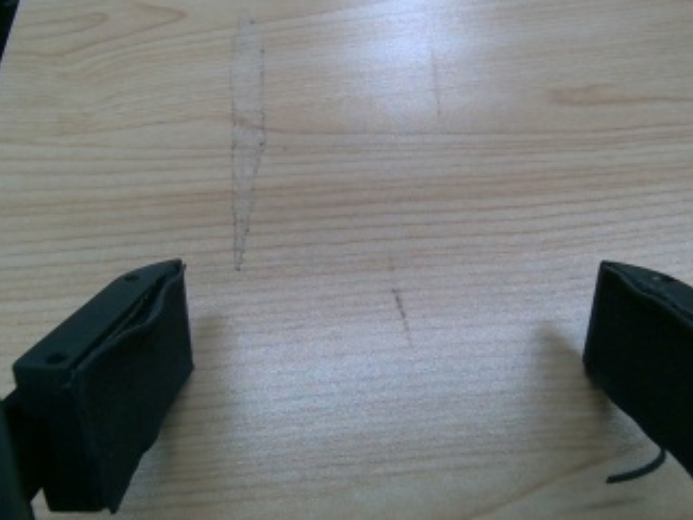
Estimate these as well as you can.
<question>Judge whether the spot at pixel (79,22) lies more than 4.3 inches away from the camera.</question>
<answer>Yes</answer>
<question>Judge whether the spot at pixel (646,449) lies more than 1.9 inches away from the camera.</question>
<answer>Yes</answer>
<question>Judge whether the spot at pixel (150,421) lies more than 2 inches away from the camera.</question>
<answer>Yes</answer>
